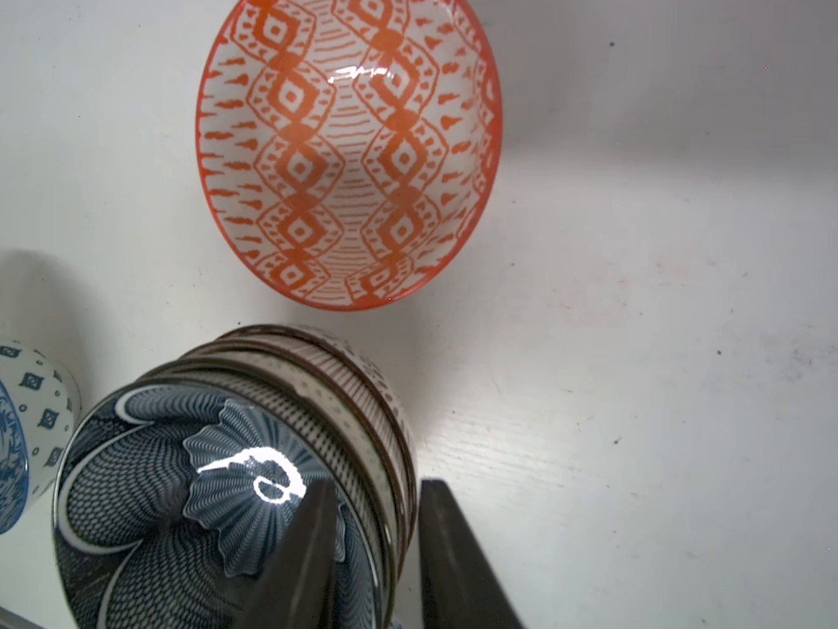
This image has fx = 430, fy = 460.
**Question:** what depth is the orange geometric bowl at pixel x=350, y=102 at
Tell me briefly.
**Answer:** Roughly 19.3 cm.

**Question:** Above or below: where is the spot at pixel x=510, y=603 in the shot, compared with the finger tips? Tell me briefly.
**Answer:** In the shot, the spot at pixel x=510, y=603 is below the finger tips.

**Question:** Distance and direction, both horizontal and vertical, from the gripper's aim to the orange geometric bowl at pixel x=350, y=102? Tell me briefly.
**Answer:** I'd say 0.9 cm to the left and 6.1 cm up.

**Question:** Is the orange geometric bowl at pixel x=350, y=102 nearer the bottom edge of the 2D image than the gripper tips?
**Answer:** No.

